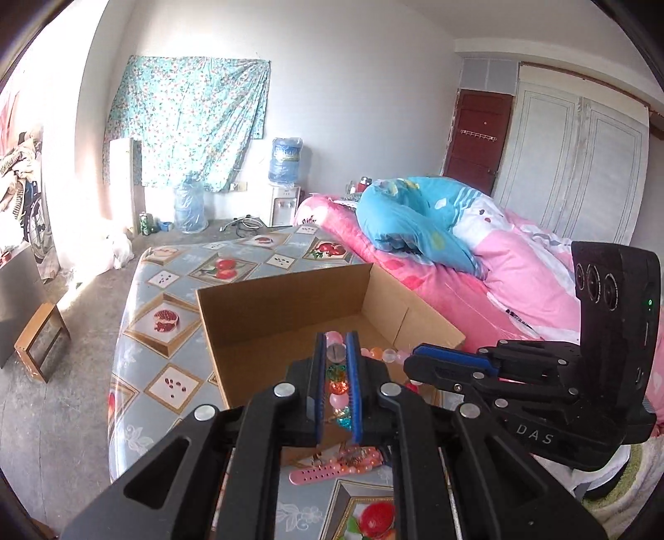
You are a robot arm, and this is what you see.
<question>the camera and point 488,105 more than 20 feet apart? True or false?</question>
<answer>False</answer>
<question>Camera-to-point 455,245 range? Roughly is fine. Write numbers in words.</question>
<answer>Two feet</answer>
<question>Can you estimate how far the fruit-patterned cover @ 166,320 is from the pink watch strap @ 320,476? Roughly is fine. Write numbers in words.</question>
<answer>One foot</answer>
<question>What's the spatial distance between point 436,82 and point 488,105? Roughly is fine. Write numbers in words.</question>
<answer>Two feet</answer>
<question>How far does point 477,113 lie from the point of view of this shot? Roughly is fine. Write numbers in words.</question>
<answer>Seven feet</answer>
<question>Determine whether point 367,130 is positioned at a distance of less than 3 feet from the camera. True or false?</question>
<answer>False</answer>
